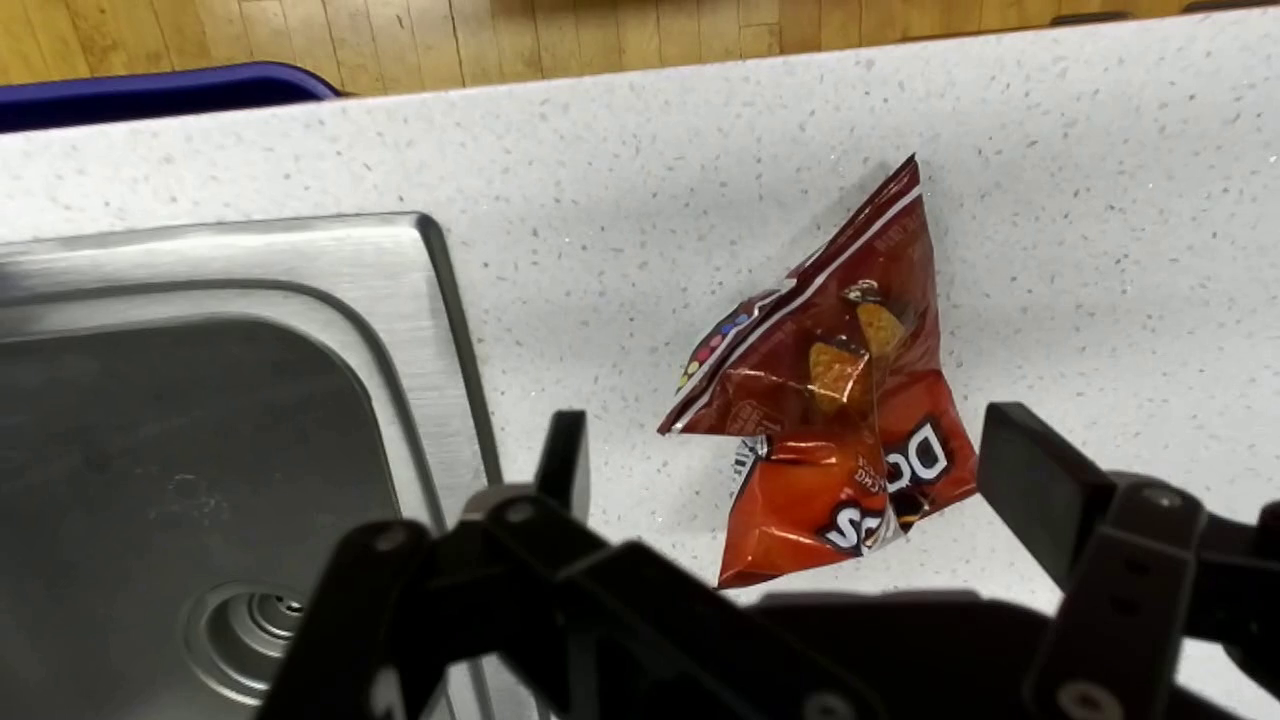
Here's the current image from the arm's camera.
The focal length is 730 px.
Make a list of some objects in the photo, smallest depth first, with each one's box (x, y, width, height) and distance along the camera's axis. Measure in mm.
1. red chip bag: [659, 157, 317, 430]; 251 mm
2. stainless steel sink: [0, 215, 500, 505]; 437 mm
3. blue plastic bin: [0, 62, 341, 70]; 625 mm

